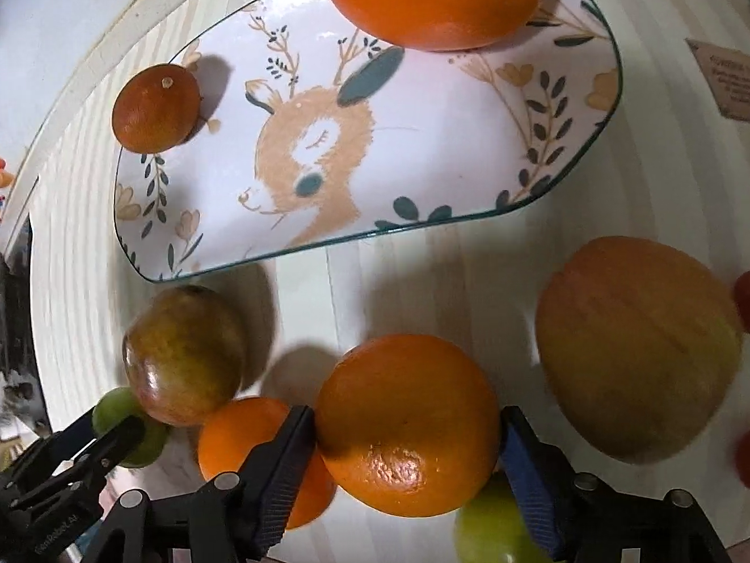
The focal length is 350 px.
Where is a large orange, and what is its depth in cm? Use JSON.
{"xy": [405, 411], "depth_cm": 9.6}
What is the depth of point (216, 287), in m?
0.170
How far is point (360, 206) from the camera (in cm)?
12.5
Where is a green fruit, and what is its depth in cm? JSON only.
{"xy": [497, 551], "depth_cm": 9.5}
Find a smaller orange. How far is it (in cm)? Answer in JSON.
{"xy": [244, 423], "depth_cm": 12.6}
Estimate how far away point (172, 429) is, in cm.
19.6
